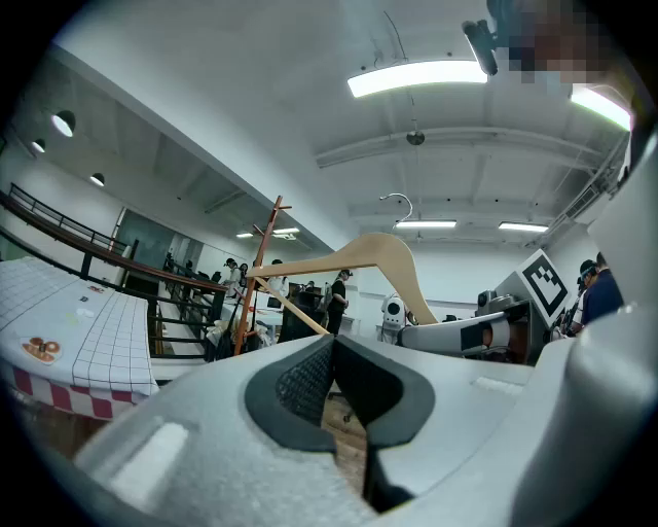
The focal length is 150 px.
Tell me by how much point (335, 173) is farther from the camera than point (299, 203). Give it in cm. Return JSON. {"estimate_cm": 51}
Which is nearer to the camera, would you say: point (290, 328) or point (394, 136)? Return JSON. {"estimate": "point (290, 328)"}
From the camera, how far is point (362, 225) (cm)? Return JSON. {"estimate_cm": 432}
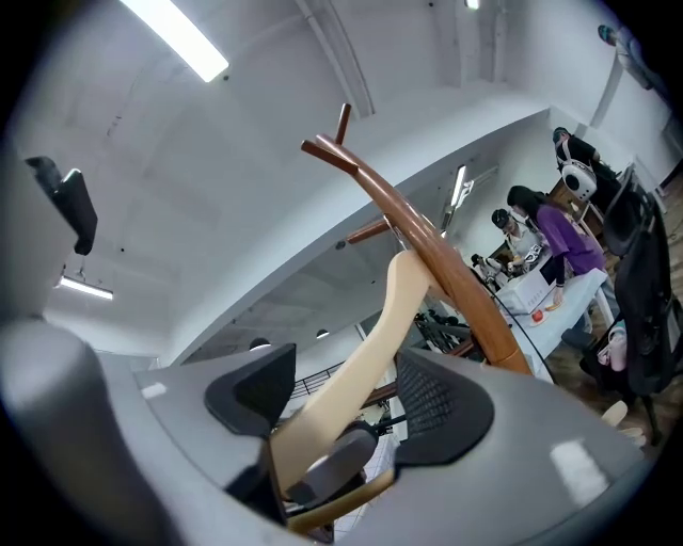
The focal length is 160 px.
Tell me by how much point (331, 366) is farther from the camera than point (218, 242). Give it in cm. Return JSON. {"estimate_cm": 443}
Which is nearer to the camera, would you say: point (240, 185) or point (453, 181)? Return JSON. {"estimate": "point (240, 185)"}
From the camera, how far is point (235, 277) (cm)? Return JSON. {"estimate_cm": 154}
